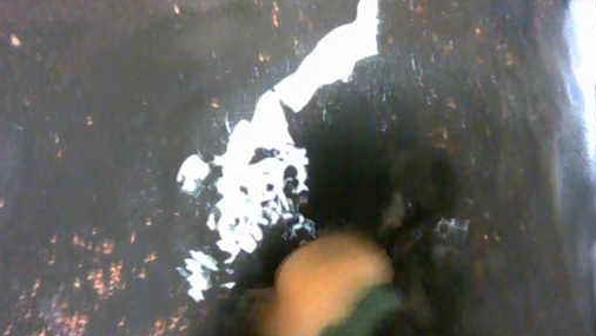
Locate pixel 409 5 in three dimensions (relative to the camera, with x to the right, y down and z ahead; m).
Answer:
(0.028, -0.041, 0.096)

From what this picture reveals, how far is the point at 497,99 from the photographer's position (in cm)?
9.5

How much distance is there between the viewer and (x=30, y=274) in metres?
0.11

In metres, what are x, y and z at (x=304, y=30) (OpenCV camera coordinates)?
(0.002, -0.035, 0.099)

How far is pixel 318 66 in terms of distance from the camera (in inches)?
3.88

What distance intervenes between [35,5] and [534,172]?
138 millimetres

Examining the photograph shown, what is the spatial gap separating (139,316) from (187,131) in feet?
0.17

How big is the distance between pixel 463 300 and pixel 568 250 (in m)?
0.03

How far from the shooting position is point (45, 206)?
0.11 m

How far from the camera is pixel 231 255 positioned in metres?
0.10

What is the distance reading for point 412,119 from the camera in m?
0.10

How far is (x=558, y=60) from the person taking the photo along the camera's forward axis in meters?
0.09

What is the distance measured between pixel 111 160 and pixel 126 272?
0.099 feet

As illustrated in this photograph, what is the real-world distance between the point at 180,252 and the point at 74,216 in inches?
1.21

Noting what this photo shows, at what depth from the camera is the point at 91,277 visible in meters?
0.10

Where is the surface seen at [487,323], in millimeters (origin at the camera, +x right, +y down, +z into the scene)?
(47, 39, 92)

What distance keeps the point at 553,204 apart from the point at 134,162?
10.9 cm

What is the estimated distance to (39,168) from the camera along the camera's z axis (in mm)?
106
